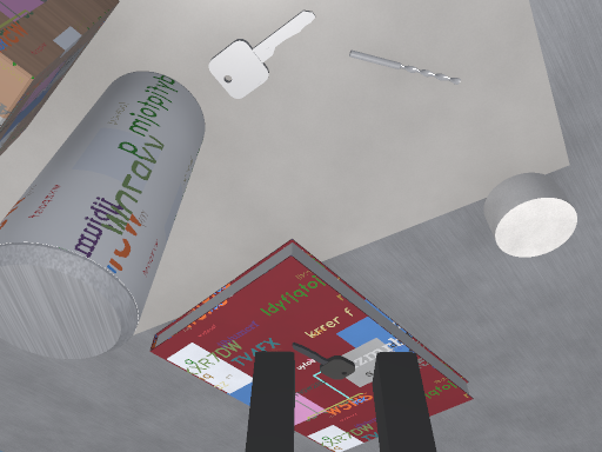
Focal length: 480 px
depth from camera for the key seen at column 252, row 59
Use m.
0.229
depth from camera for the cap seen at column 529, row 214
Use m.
0.259
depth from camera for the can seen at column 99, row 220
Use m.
0.151
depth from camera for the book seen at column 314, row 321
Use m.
0.332
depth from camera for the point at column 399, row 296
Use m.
0.339
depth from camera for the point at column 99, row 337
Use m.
0.155
